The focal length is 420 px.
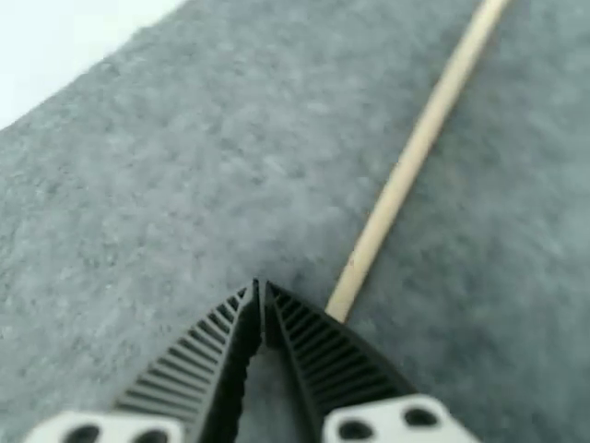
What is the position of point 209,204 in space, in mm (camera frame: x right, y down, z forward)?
(-30, -6, 148)

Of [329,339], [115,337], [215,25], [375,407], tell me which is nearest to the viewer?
[375,407]

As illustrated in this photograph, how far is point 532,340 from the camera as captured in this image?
0.103 meters

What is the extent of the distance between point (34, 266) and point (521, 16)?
0.642 ft

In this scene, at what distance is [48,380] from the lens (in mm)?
148

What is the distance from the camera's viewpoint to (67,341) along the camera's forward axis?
0.150m

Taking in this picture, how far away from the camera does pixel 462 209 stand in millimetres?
118

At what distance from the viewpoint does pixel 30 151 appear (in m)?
0.188

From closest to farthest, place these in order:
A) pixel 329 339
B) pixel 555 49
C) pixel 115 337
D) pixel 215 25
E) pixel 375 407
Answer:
pixel 375 407 → pixel 329 339 → pixel 555 49 → pixel 115 337 → pixel 215 25

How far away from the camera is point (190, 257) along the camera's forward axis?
14.4 centimetres

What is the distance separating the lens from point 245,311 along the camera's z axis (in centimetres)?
11.1

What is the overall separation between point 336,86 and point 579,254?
8.9 cm

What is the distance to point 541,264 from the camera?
108 mm

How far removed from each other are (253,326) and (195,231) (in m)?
0.046

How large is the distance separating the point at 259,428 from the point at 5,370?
10.5cm

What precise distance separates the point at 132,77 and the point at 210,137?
5.5 cm

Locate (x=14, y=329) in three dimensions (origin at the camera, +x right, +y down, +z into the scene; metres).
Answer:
(-0.107, 0.041, 0.160)

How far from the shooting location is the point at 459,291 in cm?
11.2

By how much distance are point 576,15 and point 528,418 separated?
11.5 centimetres

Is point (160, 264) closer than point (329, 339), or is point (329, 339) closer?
point (329, 339)

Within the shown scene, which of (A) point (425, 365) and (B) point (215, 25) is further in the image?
(B) point (215, 25)

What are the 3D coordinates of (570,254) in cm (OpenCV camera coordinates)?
(7.0, 0.8, 10.6)

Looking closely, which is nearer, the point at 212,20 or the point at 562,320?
the point at 562,320
